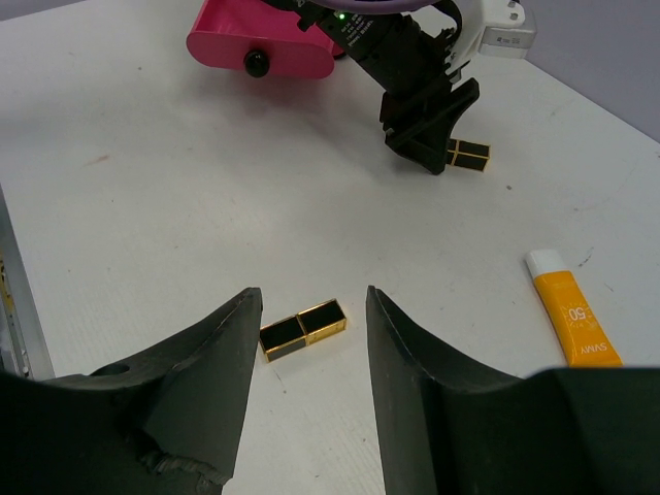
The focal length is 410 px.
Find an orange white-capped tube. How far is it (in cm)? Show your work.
Position in the image: (585, 342)
Edge pixels: (551, 322), (586, 302)
Size in pixels = sqrt((586 - 551)**2 + (322 - 302)**2) = 40 px
True size ~ 3.5 cm
Distance = focal length * true size / size in pixels = 410 * 3.5 / 40 = 35.9 cm
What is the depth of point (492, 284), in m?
0.39
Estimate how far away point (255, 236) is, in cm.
41.5
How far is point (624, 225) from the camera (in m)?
0.43
